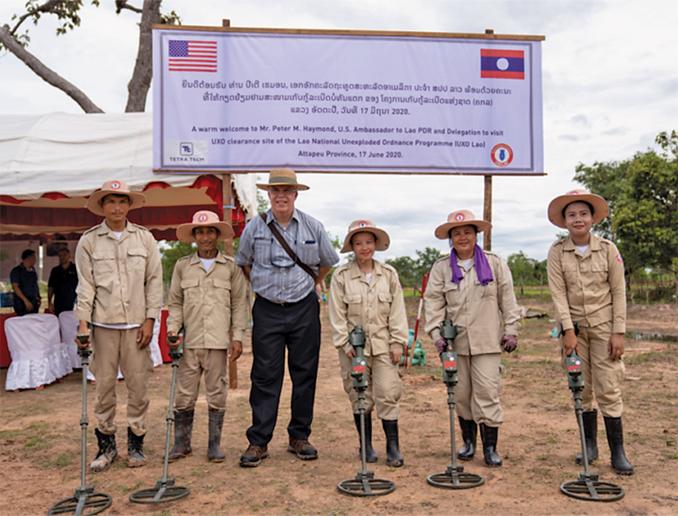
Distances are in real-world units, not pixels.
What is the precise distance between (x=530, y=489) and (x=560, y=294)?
1414 millimetres

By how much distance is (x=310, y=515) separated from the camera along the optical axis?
3592 millimetres

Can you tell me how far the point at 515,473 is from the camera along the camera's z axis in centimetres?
431

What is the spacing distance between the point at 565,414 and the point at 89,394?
5828 mm

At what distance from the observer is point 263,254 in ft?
15.2

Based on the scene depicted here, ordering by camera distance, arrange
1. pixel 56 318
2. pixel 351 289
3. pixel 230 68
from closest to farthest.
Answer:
pixel 351 289, pixel 230 68, pixel 56 318

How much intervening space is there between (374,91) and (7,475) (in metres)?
5.27

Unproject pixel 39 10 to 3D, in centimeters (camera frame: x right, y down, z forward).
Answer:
(-732, -606, 1455)

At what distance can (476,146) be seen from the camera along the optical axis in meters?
7.05

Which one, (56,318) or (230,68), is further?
(56,318)

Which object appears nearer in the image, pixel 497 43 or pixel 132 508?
pixel 132 508

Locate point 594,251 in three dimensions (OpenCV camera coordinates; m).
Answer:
(1.90, -0.05, 4.41)

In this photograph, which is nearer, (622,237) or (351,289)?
(351,289)

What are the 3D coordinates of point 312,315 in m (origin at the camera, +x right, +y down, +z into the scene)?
(-0.21, 0.46, 4.70)

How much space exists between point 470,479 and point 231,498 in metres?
1.61

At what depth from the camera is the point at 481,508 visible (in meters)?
3.64

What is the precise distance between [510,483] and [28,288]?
7.56 metres

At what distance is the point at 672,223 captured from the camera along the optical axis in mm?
24484

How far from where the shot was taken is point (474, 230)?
4.66 meters

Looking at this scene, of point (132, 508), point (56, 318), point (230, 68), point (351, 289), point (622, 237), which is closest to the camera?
point (132, 508)

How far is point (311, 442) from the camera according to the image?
17.3 feet

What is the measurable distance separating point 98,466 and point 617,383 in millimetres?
3891

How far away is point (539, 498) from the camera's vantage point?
150 inches
